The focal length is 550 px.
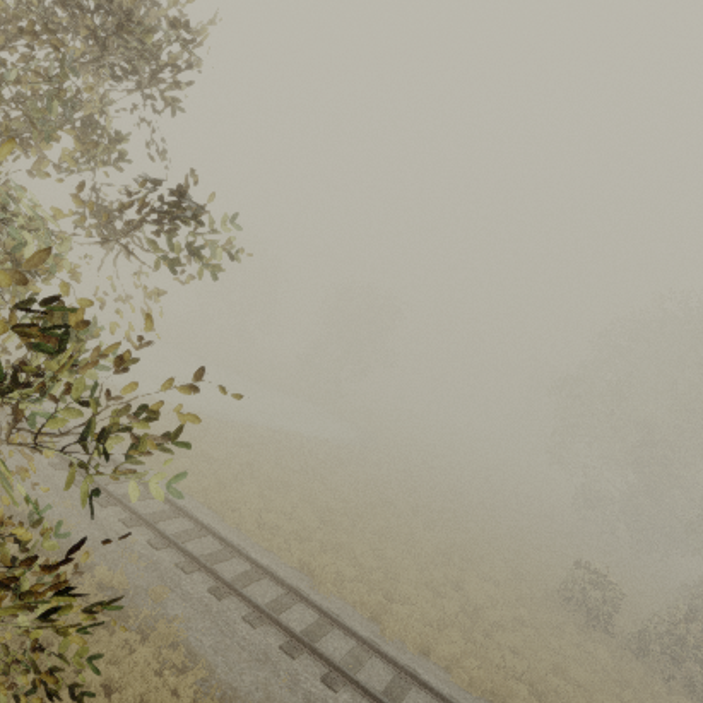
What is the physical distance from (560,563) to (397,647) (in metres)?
17.2

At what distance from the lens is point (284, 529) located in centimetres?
1735

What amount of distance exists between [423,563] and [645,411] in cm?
2062

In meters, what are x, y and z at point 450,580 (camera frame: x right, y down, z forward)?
(3.23, 7.88, 19.52)

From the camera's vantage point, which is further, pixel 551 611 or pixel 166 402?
pixel 166 402

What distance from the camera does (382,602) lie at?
49.0ft

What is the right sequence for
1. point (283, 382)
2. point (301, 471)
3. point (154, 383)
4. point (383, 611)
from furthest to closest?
1. point (283, 382)
2. point (154, 383)
3. point (301, 471)
4. point (383, 611)

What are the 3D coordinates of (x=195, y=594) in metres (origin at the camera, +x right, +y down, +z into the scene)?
(-3.39, 5.21, 11.38)

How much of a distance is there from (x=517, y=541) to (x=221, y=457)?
16.1 meters

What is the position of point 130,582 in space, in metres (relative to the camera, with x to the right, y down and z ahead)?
(-4.70, 4.87, 11.01)

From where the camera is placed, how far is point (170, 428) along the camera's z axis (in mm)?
22549

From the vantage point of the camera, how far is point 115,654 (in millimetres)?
9192

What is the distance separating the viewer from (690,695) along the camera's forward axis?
19.3m

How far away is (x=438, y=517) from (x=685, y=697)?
10567 mm

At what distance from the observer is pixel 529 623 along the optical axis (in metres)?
19.3

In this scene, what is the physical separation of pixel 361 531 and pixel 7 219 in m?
18.4

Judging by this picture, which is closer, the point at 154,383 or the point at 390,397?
the point at 154,383

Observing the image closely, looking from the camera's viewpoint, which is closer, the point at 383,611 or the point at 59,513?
the point at 59,513

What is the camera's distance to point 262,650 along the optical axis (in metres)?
10.6

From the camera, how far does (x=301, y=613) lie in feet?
41.2

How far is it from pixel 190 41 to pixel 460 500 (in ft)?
99.3

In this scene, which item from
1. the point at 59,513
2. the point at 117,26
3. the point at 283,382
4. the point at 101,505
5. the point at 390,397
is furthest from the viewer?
the point at 390,397

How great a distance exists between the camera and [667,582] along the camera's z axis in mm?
34114
